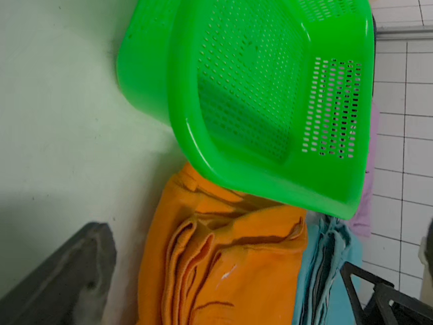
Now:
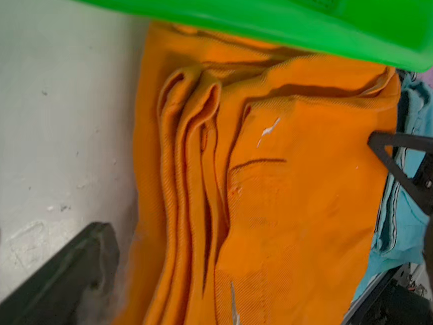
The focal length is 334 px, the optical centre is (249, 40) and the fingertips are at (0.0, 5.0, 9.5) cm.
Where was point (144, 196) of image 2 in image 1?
[144, 323]
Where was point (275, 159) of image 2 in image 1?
[226, 302]
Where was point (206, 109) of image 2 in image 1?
[202, 253]
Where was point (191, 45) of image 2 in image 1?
[192, 199]
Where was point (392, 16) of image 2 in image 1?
[326, 172]
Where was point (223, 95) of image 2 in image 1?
[212, 242]
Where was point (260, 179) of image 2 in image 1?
[213, 321]
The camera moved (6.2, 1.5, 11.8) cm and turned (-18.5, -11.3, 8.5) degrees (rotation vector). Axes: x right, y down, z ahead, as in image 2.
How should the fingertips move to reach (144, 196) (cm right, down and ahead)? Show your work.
Same point in image 1: (144, 323)
Lens distortion: small
Corrected for the turn = (144, 323) rotated by (18.5, 11.3, -8.5) degrees = (252, 174)
Parallax in x = 252 − 144 = 108 px
Pixels from centre = 252 − 249 = 3 px
Depth = (focal length × move right − pixels from centre × move ahead) ÷ parallax = (334 × 6.2 − 3 × 11.8) ÷ 108 = (2070.8 − 35.4) ÷ 108 = 2035.4 ÷ 108 = 18.8 cm
Right of the camera ≈ -5.9 cm
Down from the camera ≈ 8.2 cm
Offset = (right, down, depth) − fingertips = (-5.9, 8.2, 18.8) − (0.0, 5.0, 9.5) = (-5.9, 3.2, 9.3) cm
Would closing now pinch that exact spot? no
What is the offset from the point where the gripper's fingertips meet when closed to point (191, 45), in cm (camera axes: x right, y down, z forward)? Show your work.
Same point in image 1: (192, 199)
Lens distortion: small
Corrected for the turn = (192, 199) rotated by (18.5, 11.3, -8.5) degrees = (275, 81)
Parallax in x = 275 − 191 = 84 px
Pixels from centre = 275 − 249 = 26 px
Depth = (focal length × move right − pixels from centre × move ahead) ÷ parallax = (334 × 6.2 − 26 × 11.8) ÷ 84 = (2070.8 − 306.8) ÷ 84 = 1764 ÷ 84 = 21.0 cm
Right of the camera = (x − centre x) × depth ÷ focal length = (191 − 249) × 21.0 ÷ 334 = -3.6 cm
Down from the camera = (y − centre y) × depth ÷ focal length = (45 − 40) × 21.0 ÷ 334 = 0.3 cm
Offset = (right, down, depth) − fingertips = (-3.6, 0.3, 21.0) − (0.0, 5.0, 9.5) = (-3.6, -4.7, 11.5) cm
Would closing now pinch that exact spot? no
